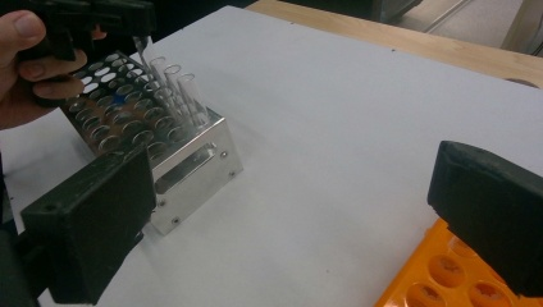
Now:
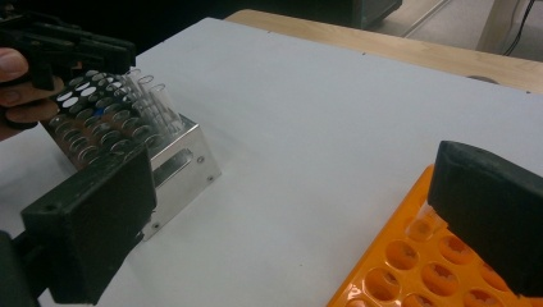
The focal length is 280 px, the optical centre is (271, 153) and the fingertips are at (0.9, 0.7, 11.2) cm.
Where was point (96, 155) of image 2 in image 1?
[117, 145]
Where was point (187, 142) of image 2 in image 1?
[212, 136]
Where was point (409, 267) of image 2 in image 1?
[453, 285]
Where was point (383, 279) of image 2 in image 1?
[421, 293]
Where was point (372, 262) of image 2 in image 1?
[413, 277]
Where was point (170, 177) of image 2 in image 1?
[193, 171]
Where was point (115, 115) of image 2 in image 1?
[137, 104]
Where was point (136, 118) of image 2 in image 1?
[158, 108]
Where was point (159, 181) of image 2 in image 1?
[181, 175]
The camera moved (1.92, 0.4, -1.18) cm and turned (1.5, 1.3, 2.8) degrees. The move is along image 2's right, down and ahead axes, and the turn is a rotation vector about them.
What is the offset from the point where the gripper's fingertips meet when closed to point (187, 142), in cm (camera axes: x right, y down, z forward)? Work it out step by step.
In image 1: (212, 136)
Lens distortion: small
Without the rotation = (212, 136) rotated by (-1.5, -1.3, -2.8) degrees = (205, 146)
Parallax in x = 205 − 187 = 18 px
Pixels from centre = 205 − 271 = -66 px
Depth = (focal length × move right − pixels from centre × move ahead) ÷ parallax = (280 × 1.92 − (-66) × (-1.18)) ÷ 18 = (537.6 − 77.88) ÷ 18 = 459.72 ÷ 18 = 25.5 cm
Right of the camera = (x − centre x) × depth ÷ focal length = (187 − 271) × 25.5 ÷ 280 = -7.7 cm
Down from the camera = (y − centre y) × depth ÷ focal length = (142 − 153) × 25.5 ÷ 280 = -1.0 cm
From the fingertips = (right, down, depth) − fingertips = (-7.7, -1.0, 25.5) − (0.9, 0.7, 11.2) = (-8.6, -1.7, 14.3) cm
Between the fingers? no
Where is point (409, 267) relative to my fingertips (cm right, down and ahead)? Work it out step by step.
In image 1: (453, 285)
Lens distortion: small
Without the rotation = (453, 285) rotated by (-1.5, -1.3, -2.8) degrees = (453, 283)
Parallax in x = 453 − 409 = 44 px
Pixels from centre = 453 − 271 = 182 px
Depth = (focal length × move right − pixels from centre × move ahead) ÷ parallax = (280 × 1.92 − 182 × (-1.18)) ÷ 44 = (537.6 − (-214.76)) ÷ 44 = 752.36 ÷ 44 = 17.1 cm
Right of the camera ≈ 8.5 cm
Down from the camera ≈ 7.1 cm
From the fingertips = (right, down, depth) − fingertips = (8.5, 7.1, 17.1) − (0.9, 0.7, 11.2) = (7.6, 6.4, 5.9) cm
Between the fingers? no
